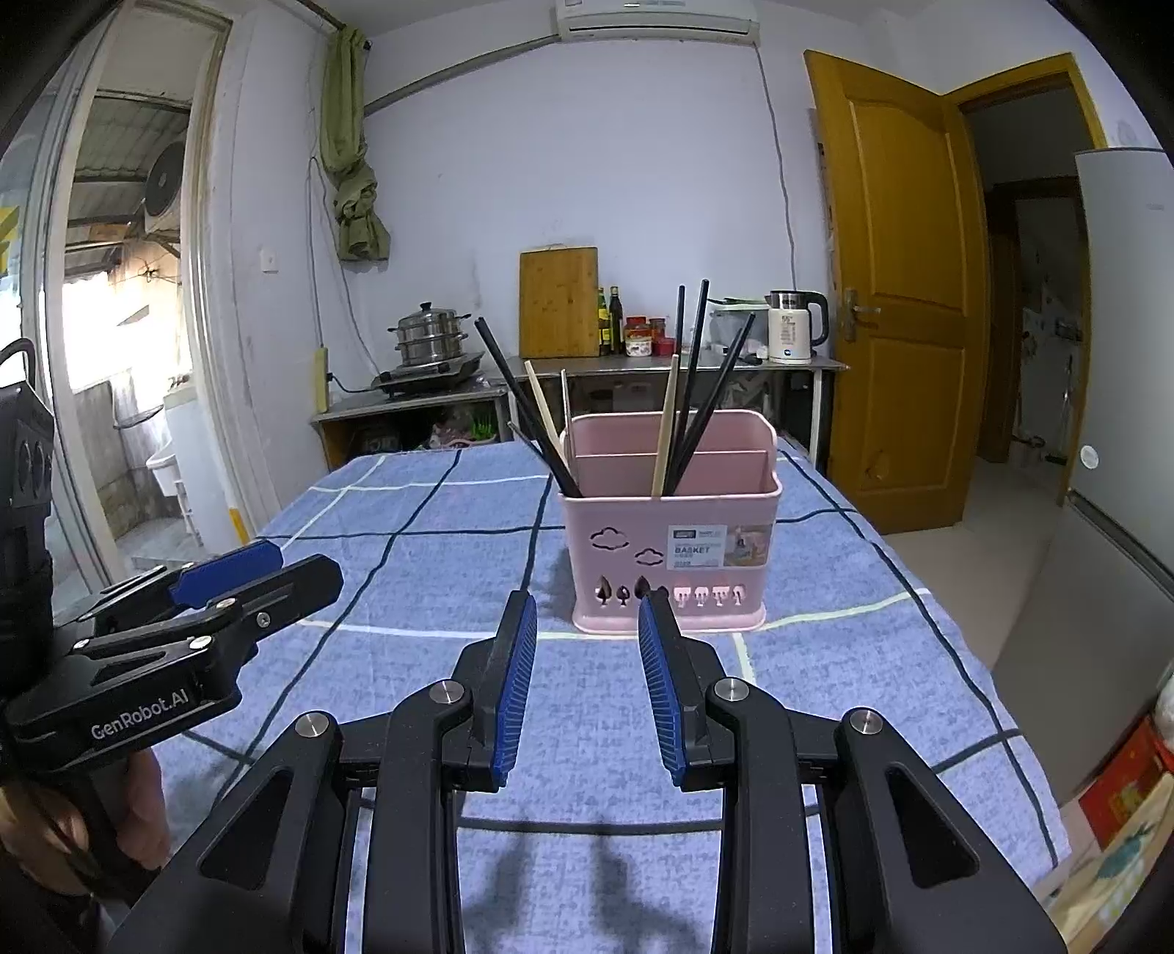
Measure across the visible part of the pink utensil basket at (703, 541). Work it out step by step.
Physical size ≈ 13.7 cm
Edge pixels: (565, 524), (774, 519)
Apparent size = √((774 - 565)² + (524 - 519)²) = 209 px
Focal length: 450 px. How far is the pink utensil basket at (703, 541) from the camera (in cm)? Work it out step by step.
Distance from the camera = focal length · physical size / apparent size = 450 · 13.7 / 209 = 29.5 cm
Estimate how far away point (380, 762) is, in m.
0.06
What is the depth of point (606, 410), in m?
1.70
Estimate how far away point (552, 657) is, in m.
0.30
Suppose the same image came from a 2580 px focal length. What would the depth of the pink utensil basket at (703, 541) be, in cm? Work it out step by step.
Distance from the camera = focal length · physical size / apparent size = 2580 · 13.7 / 209 = 169.1 cm
